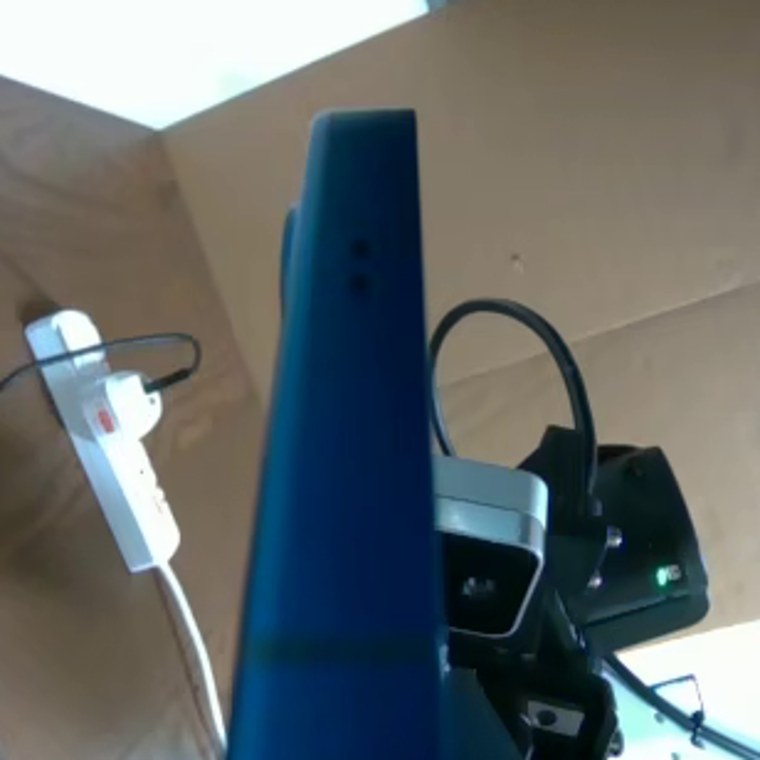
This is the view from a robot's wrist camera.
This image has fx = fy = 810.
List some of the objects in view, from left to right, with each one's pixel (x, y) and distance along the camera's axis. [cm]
1. white power strip: [107, 415], 58.5 cm
2. white plug adapter: [119, 403], 59.0 cm

